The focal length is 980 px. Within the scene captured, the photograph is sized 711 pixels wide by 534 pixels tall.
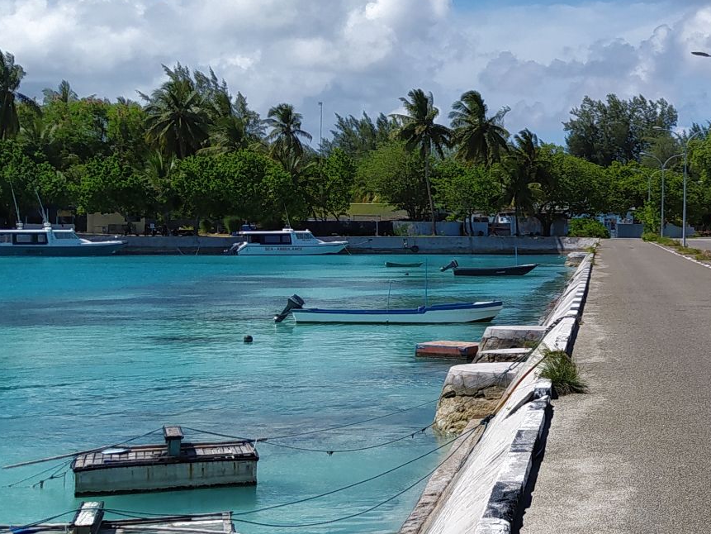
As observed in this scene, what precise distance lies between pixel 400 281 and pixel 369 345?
28954mm

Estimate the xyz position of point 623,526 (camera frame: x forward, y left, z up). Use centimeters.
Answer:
(642, -175, -170)

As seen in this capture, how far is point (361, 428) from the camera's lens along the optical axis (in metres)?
16.5

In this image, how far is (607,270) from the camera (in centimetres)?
4031

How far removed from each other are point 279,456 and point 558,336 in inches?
196

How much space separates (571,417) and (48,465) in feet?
25.9

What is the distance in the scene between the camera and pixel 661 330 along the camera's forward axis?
17696 mm

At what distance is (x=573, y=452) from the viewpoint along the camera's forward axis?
8.52m

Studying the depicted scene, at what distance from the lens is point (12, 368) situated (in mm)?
24478

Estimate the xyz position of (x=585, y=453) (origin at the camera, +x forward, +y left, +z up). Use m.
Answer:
(8.45, -1.99, -1.61)

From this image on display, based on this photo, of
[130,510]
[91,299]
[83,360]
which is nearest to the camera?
[130,510]

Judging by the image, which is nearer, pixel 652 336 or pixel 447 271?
pixel 652 336

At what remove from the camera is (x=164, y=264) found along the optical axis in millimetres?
75808

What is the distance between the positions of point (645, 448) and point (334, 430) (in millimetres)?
8522

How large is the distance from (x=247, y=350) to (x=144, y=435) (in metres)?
12.7

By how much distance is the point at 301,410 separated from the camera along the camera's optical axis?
18.4 m

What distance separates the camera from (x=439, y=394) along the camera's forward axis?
63.9ft

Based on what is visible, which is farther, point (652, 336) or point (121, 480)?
point (652, 336)

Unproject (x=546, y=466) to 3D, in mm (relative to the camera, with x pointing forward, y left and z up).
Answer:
(8122, -1582, -1653)

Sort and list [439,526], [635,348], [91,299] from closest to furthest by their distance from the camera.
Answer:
[439,526] → [635,348] → [91,299]

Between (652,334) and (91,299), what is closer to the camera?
(652,334)

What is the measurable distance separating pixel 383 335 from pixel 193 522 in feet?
69.8

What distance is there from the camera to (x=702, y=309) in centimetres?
2148
